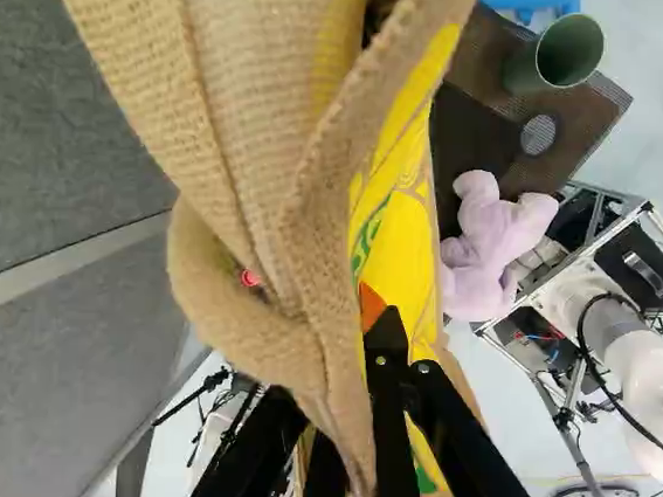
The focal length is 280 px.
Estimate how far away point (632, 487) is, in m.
1.87
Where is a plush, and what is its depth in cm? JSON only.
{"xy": [502, 229], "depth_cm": 50.9}
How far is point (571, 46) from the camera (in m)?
0.42
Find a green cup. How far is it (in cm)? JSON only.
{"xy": [558, 60], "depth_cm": 44.8}
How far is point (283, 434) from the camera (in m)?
0.10
